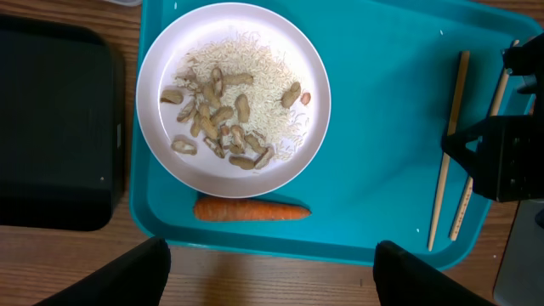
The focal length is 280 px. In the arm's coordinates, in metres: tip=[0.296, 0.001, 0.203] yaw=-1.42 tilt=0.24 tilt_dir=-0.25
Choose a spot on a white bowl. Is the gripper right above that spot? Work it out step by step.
White bowl: at (219, 20)
Spot straight below the gripper: (254, 141)
Offset right in the picture ~ -0.031 m
Offset up in the picture ~ 0.115 m
Picture right, in the arm's axes = (cos(yaw), sin(yaw)) = (cos(-1.42), sin(-1.42)) = (0.150, -0.989)
Picture up, in the arm's axes = (-sin(yaw), cos(yaw)) = (0.989, 0.150)
Move = offset right * picture right + offset up * picture up = -0.031 * (0.150, -0.989) + 0.115 * (0.989, 0.150) = (0.109, 0.048) m
New position = tip + move = (0.296, 0.001) + (0.109, 0.048) = (0.405, 0.049) m
Length of the move = sqrt(0.109**2 + 0.048**2) = 0.119 m
Lined up (within 0.02 m)? 0.119 >= 0.02, so no
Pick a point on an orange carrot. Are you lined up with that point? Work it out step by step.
Orange carrot: at (216, 209)
Spot straight below the gripper: (254, 141)
Offset right in the picture ~ -0.040 m
Offset up in the picture ~ -0.069 m
Picture right, in the arm's axes = (cos(yaw), sin(yaw)) = (cos(-1.42), sin(-1.42)) = (0.150, -0.989)
Picture up, in the arm's axes = (-sin(yaw), cos(yaw)) = (0.989, 0.150)
Move = offset right * picture right + offset up * picture up = -0.040 * (0.150, -0.989) + (-0.069) * (0.989, 0.150) = (-0.074, 0.029) m
New position = tip + move = (0.296, 0.001) + (-0.074, 0.029) = (0.222, 0.030) m
Length of the move = sqrt((-0.074)**2 + 0.029**2) = 0.079 m
Lined up (within 0.02 m)? 0.079 >= 0.02, so no
